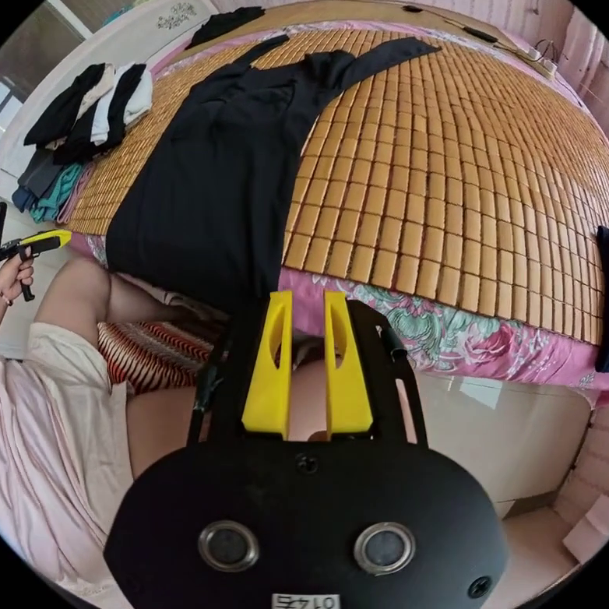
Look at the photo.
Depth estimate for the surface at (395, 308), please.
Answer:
around 25.0 cm
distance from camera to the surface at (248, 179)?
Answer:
around 30.7 cm
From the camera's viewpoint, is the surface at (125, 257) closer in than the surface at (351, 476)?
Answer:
no
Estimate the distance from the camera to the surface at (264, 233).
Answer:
around 28.3 cm
